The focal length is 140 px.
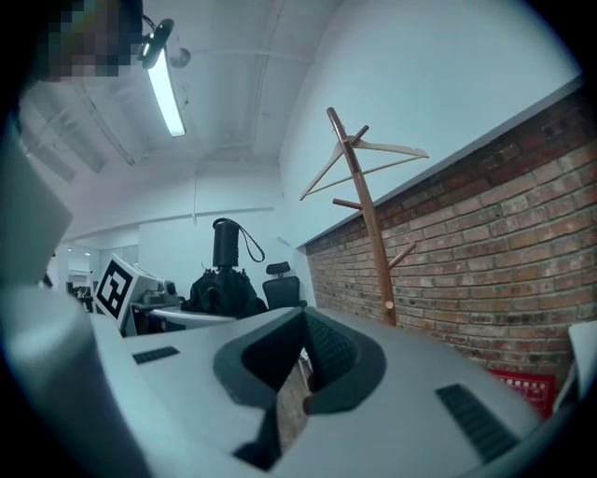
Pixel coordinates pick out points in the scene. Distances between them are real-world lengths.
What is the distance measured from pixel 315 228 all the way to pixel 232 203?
1.476m

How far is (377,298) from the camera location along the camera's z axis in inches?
34.49

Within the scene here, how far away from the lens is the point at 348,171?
83.4 cm

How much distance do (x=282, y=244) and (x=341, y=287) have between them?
118.2 cm

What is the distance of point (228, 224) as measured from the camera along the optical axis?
6.93 inches

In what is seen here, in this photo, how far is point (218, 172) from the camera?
2.080 m

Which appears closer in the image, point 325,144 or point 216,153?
point 325,144

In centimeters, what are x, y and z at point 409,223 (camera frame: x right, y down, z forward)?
(55.6, -7.2, 62.6)

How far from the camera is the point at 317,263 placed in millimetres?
1766

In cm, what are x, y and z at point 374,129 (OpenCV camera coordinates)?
(37.6, -56.5, 58.2)

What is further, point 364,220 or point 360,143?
point 364,220

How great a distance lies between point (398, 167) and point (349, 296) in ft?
3.544

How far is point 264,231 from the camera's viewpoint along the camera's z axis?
6.988ft

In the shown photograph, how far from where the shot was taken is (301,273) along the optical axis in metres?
2.071

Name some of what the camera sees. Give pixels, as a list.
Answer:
- wooden hanger (373, 154)

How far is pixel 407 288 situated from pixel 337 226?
0.682 metres

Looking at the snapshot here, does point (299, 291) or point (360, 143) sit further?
point (299, 291)

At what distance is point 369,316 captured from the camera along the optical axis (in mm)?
946
